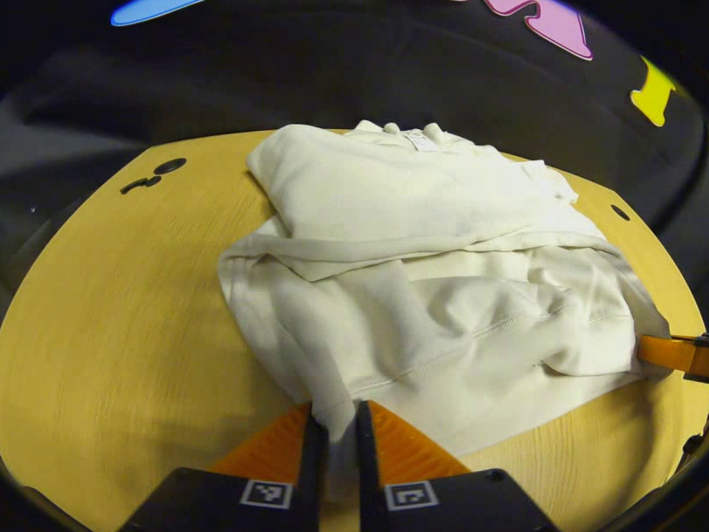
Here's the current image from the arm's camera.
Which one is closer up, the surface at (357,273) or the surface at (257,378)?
the surface at (257,378)
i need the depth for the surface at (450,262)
0.203 m
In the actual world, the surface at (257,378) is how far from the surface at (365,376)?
0.065 m
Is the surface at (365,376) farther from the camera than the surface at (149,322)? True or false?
false
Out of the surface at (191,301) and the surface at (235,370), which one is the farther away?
the surface at (191,301)
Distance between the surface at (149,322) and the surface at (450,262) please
0.236 m
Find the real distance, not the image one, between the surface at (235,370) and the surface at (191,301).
0.074 m
